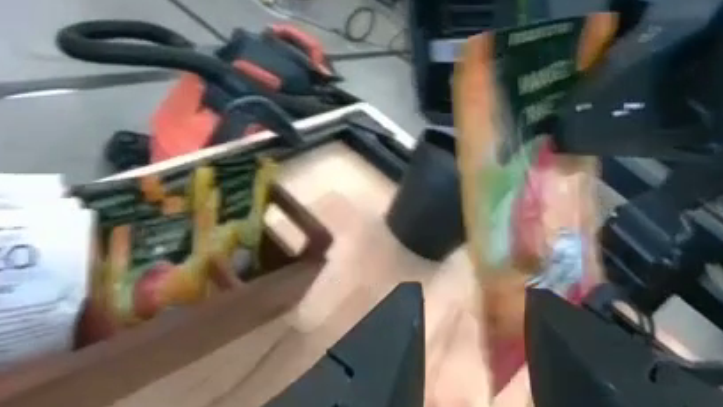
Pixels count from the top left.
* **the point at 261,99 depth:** 570mm
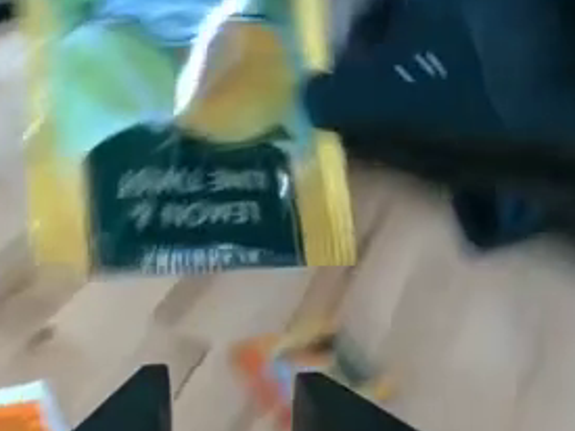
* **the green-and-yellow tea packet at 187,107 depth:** 141mm
